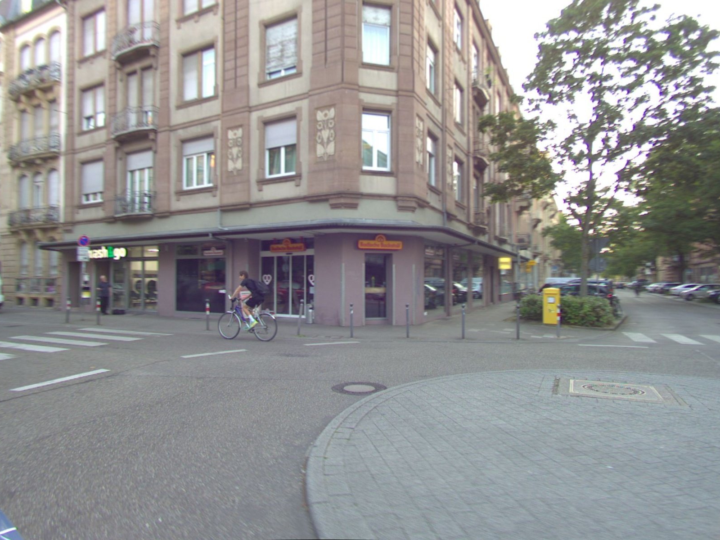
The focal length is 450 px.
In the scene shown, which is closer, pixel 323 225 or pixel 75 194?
pixel 323 225

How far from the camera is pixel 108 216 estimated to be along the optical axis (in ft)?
64.9

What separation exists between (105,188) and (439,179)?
49.8 ft

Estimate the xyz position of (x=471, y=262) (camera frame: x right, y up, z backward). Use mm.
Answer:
(5563, 378, -22943)

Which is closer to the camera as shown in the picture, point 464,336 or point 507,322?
point 464,336

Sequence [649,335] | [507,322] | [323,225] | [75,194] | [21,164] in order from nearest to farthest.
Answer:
1. [323,225]
2. [649,335]
3. [507,322]
4. [75,194]
5. [21,164]

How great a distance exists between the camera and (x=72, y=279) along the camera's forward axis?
70.0 feet

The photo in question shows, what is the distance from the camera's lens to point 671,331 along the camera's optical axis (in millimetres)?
16259

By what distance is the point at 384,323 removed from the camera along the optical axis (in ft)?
50.2

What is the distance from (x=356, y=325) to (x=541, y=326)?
690cm

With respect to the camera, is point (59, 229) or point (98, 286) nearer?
point (98, 286)

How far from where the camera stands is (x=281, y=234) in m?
14.4

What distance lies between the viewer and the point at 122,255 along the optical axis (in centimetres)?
1844

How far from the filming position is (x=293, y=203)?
50.7 feet

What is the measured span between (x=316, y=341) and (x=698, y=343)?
10.1 metres

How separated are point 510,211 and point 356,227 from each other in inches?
997

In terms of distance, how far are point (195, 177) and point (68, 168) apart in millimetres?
8501

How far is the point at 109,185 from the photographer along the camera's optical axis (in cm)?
1979

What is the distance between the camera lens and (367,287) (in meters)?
15.0

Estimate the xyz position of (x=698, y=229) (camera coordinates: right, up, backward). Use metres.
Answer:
(24.40, 2.85, -34.40)

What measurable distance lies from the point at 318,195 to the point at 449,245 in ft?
21.7

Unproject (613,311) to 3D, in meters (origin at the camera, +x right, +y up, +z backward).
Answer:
(9.40, -1.48, -17.49)

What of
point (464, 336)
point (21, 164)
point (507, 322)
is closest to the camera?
point (464, 336)
